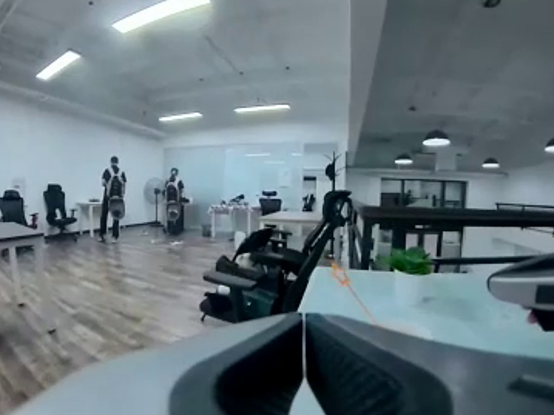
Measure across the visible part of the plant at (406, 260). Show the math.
Real size: about 15.0 cm
Edges: (378, 260), (431, 260)
Size in the image = 431 - 378 = 53 px
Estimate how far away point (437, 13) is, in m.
2.290
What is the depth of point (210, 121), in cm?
537.1
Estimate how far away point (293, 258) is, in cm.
213.6
